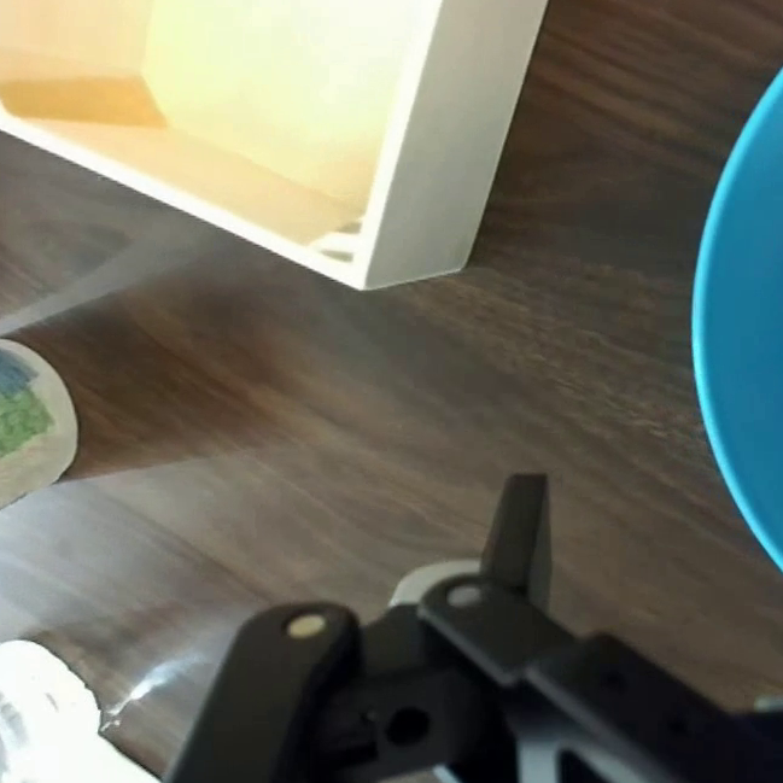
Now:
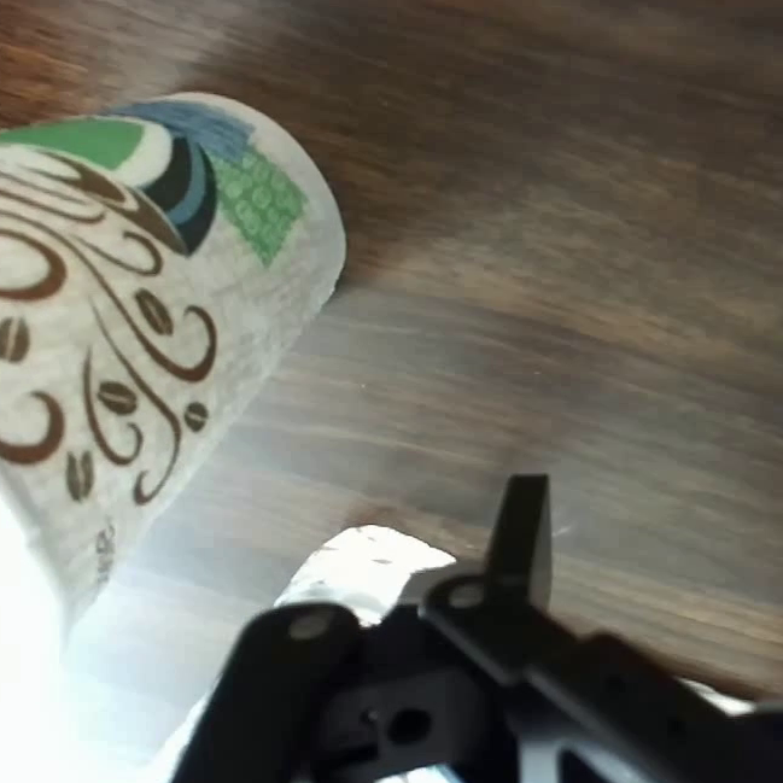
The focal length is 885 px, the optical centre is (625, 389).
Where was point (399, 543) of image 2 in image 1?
[50, 660]
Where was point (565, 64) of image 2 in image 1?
[223, 398]
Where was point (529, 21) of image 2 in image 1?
[209, 370]
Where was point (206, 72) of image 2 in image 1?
[28, 333]
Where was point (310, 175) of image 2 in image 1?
[64, 408]
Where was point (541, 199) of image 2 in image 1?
[194, 464]
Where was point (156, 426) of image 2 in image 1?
out of view
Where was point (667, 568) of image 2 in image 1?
hidden
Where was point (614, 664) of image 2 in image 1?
on the gripper
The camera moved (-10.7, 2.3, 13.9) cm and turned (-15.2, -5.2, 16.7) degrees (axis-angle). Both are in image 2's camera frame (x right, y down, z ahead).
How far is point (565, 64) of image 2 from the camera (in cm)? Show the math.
Same point in image 1: (223, 398)
Lens distortion: small
With the camera's turn undone = (223, 398) rotated by (15.2, 5.2, -16.7) degrees = (296, 269)
Disparity in x = 296 − 565 = -269 px
Pixels from centre = 296 − 625 = -329 px
Depth = (focal length × move right − pixels from centre × move ahead) ÷ disparity = (885 × (-10.7) − (-329) × 13.9) ÷ (-269) = (-9469.5 − (-4573.1)) ÷ (-269) = -4896.4 ÷ (-269) = 18.2 cm
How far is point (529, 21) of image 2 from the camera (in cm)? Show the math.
Same point in image 1: (209, 370)
Lens distortion: small
With the camera's turn undone = (209, 370) rotated by (15.2, 5.2, -16.7) degrees = (272, 247)
Disparity in x = 272 − 529 = -257 px
Pixels from centre = 272 − 625 = -353 px
Depth = (focal length × move right − pixels from centre × move ahead) ÷ disparity = (885 × (-10.7) − (-353) × 13.9) ÷ (-257) = (-9469.5 − (-4906.7)) ÷ (-257) = -4562.8 ÷ (-257) = 17.8 cm
